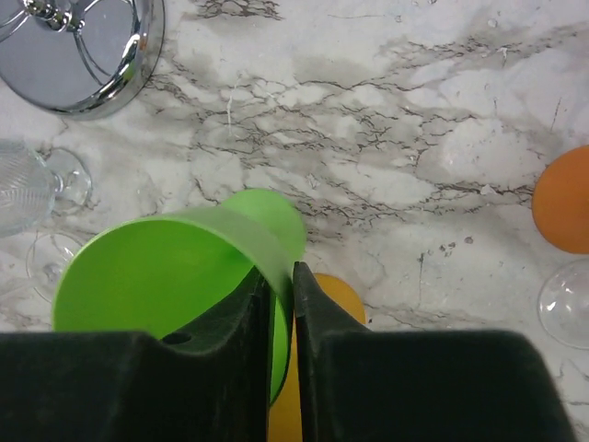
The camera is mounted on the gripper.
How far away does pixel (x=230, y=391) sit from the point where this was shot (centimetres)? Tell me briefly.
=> 6.1 centimetres, roughly.
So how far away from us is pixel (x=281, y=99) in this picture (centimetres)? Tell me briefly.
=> 26.2 centimetres from the camera.
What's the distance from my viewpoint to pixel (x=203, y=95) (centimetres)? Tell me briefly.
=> 27.0 centimetres or so.
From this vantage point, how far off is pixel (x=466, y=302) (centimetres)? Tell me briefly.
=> 26.8 centimetres from the camera.
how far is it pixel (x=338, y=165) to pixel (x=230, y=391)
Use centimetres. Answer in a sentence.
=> They're about 21.9 centimetres apart.
